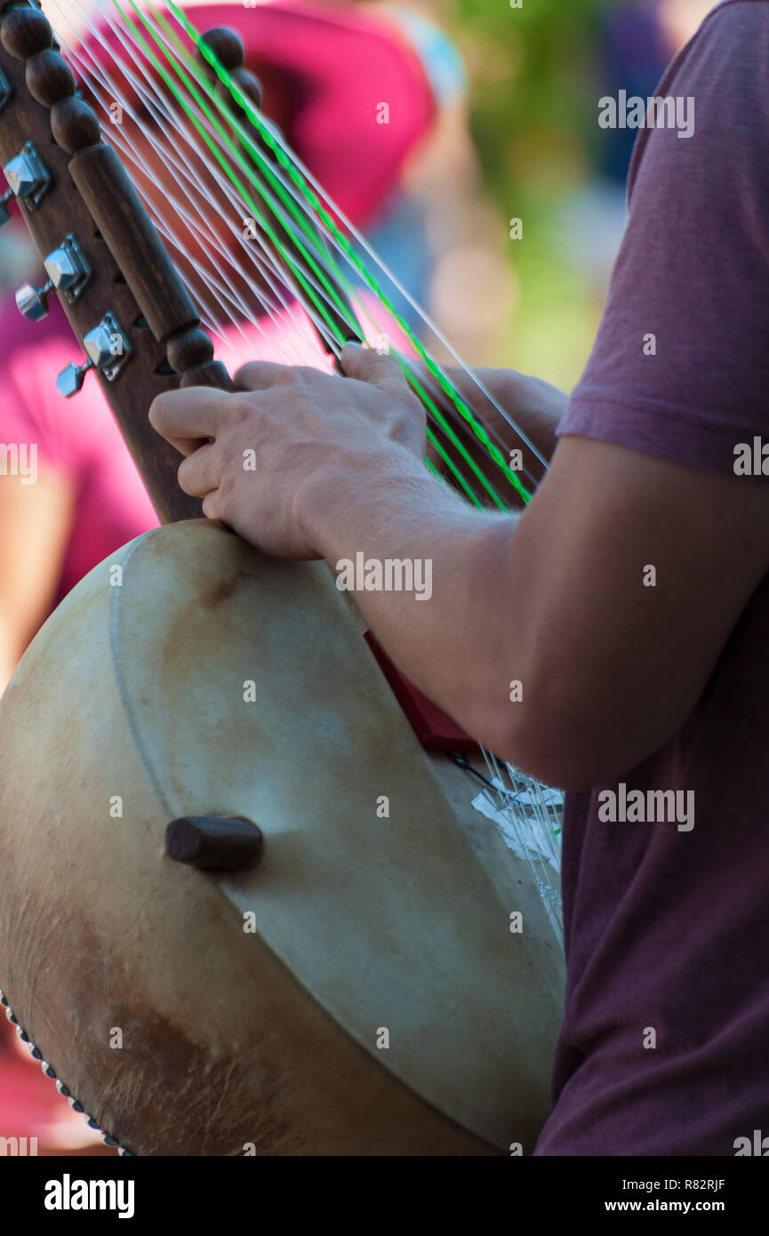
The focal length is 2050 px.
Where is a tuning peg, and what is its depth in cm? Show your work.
Pixel: (98, 357)
Edges: (62, 393), (121, 329)
Apparent span = sqrt((121 - 62)^2 + (393 - 329)^2) = 87 px
Real span: about 3.7 cm
Distance = focal length * real span / apparent span = 2050 * 3.7 / 87 = 87.2 cm
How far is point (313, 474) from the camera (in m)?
0.74
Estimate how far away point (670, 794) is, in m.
0.69
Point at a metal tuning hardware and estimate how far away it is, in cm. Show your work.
Pixel: (59, 279)
Edges: (25, 317), (82, 251)
Apparent span = sqrt((82 - 25)^2 + (317 - 251)^2) = 87 px
Real span: about 3.7 cm
Distance = focal length * real span / apparent span = 2050 * 3.7 / 87 = 87.2 cm
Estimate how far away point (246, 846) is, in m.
0.73
